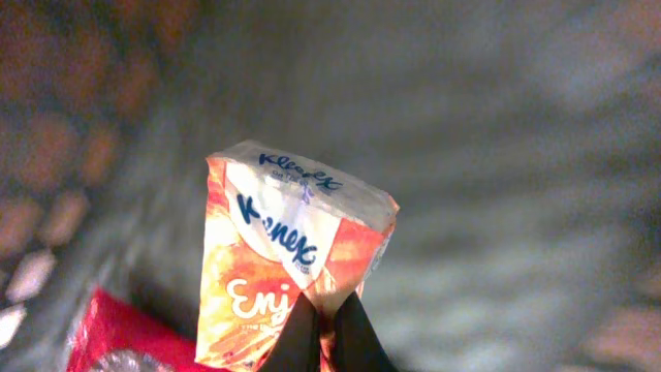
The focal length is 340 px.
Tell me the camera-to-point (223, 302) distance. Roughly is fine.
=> 0.10 m
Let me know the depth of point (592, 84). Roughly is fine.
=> 0.15 m
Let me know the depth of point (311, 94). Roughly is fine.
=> 0.18 m
